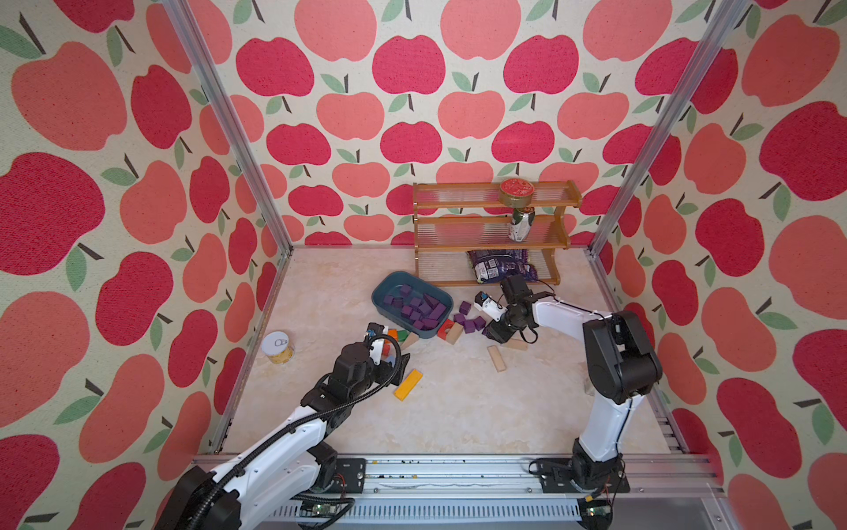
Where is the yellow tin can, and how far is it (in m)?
(276, 345), 0.910 m
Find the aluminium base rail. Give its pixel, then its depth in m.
(380, 490), 0.750 m
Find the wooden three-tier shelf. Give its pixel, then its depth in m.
(465, 233), 1.216 m
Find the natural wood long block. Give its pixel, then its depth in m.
(493, 352), 0.949 m
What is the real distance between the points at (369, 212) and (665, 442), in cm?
108.1
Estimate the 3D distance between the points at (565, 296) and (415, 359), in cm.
55.3
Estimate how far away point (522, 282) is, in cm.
82.5
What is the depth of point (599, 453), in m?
0.626
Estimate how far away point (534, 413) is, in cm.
85.3
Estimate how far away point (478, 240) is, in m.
1.253
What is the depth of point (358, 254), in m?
1.229
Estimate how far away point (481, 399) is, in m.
0.875
